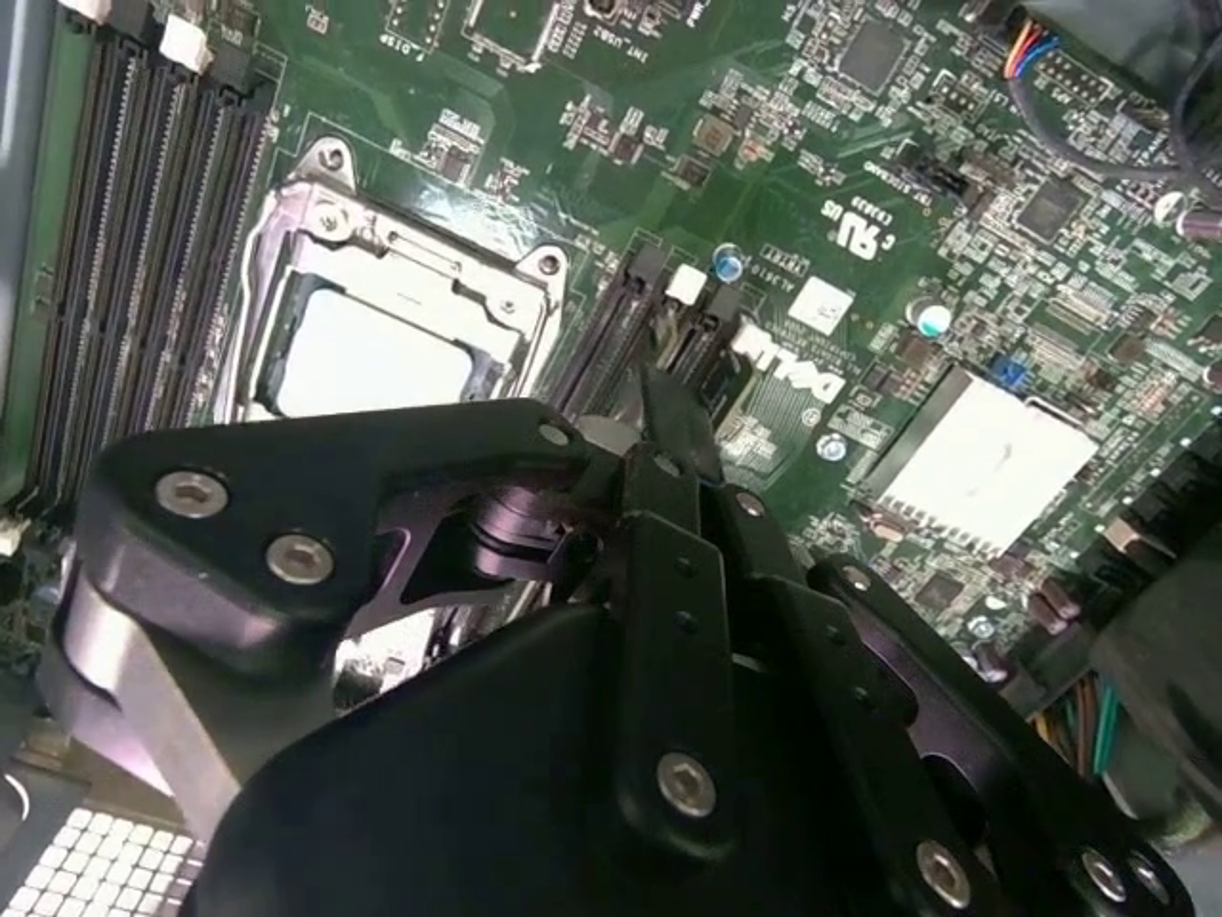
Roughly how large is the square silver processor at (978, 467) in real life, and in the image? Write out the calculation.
True size ≈ 4.3 cm
Edge pixels: (932, 527), (1030, 402)
Size in the image = √((1030 - 932)² + (527 - 402)²) = 159 px
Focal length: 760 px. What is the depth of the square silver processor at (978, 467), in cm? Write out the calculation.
Distance = focal length · true size / size in the image = 760 · 4.3 / 159 = 20.6 cm
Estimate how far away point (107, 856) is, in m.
0.23
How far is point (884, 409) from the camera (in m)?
0.21
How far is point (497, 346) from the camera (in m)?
0.19
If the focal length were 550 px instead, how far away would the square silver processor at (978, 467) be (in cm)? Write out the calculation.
Distance = focal length · true size / size in the image = 550 · 4.3 / 159 = 14.9 cm
